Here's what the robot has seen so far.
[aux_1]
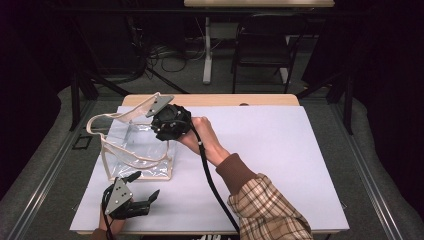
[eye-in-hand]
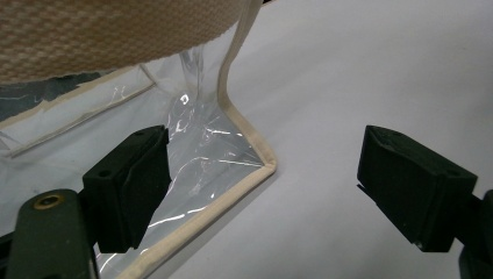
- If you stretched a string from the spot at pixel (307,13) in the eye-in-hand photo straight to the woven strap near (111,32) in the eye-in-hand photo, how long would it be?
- 19.1 inches
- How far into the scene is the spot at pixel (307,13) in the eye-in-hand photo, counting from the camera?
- 18.7 inches
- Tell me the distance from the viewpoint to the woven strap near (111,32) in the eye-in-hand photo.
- 2.6 inches
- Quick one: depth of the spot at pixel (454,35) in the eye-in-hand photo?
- 12.2 inches
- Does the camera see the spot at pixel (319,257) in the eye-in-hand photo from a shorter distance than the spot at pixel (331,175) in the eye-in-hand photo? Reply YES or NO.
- YES
